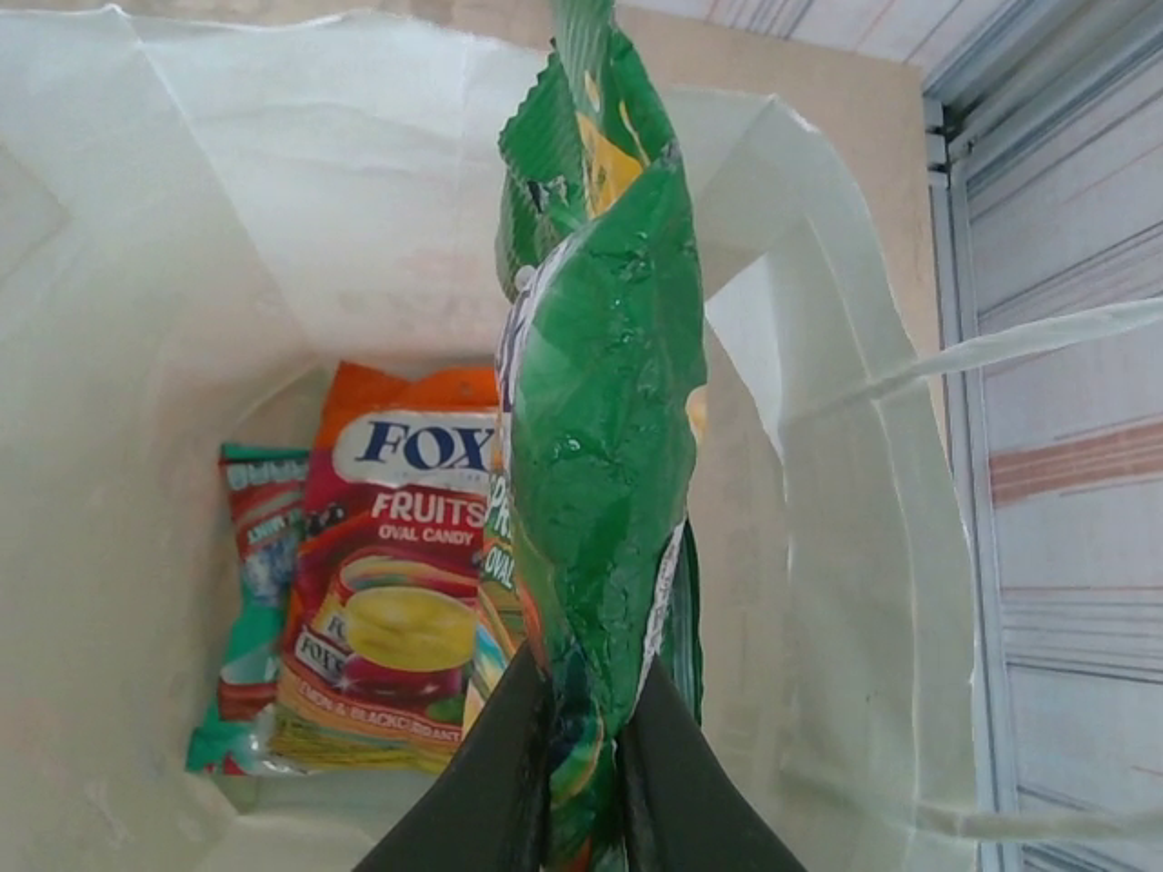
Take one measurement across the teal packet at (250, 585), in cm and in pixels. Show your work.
Real span ≈ 13.3 cm
Endpoints: (230, 774), (266, 448)
Span in the image = √((266 - 230)² + (774 - 448)²) = 328 px
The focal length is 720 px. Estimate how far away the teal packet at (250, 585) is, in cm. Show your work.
Distance from the camera = focal length · real span / span in the image = 720 · 13.3 / 328 = 29.2 cm
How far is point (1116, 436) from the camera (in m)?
0.393
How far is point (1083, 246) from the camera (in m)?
0.423
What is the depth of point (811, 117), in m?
0.458
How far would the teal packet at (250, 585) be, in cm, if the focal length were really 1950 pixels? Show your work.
Distance from the camera = focal length · real span / span in the image = 1950 · 13.3 / 328 = 79.1 cm
